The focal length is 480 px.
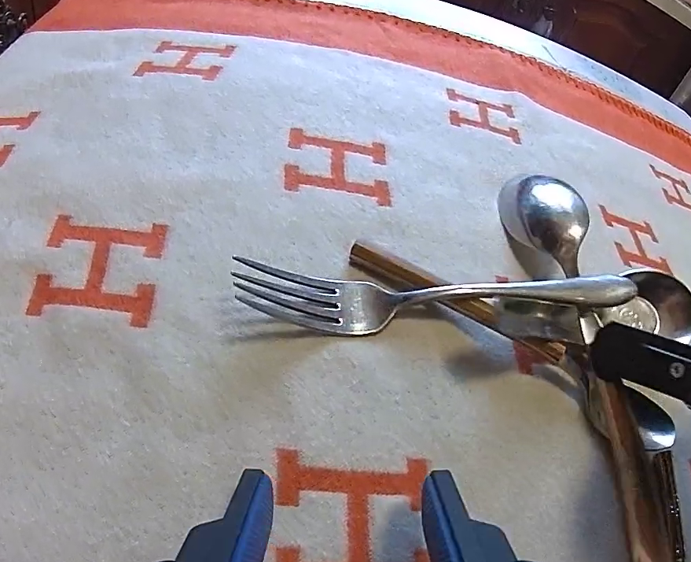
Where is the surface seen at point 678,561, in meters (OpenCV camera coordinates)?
(0.126, 0.099, 0.126)

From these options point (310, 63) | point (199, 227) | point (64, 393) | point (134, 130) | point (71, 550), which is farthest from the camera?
point (310, 63)

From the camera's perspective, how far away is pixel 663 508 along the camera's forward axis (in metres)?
0.138

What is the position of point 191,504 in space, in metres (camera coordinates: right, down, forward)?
(-0.042, 0.059, 0.116)

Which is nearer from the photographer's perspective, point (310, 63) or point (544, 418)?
point (544, 418)

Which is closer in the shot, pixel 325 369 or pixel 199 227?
pixel 325 369

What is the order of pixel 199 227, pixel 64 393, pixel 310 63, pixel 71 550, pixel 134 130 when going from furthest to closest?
pixel 310 63 > pixel 134 130 > pixel 199 227 > pixel 64 393 > pixel 71 550

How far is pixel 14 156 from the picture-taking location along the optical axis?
179 millimetres

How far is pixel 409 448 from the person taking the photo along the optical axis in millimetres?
141

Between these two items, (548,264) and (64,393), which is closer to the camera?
(64,393)

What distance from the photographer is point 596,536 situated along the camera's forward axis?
13.4 cm

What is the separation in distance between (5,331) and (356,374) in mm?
120

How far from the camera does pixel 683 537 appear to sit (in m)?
0.133

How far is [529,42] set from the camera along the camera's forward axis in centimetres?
41.8

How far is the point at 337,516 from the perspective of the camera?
123 millimetres

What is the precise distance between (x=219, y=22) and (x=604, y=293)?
11.01 inches

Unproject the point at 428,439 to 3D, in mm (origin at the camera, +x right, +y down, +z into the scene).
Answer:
(26, 49, 144)

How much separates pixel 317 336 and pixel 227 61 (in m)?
0.182

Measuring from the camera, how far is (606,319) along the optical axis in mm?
174

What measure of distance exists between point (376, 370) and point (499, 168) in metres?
0.146

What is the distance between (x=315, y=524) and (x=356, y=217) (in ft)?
0.390

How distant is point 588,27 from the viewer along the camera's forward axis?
0.775 m

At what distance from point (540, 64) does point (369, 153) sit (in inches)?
9.67
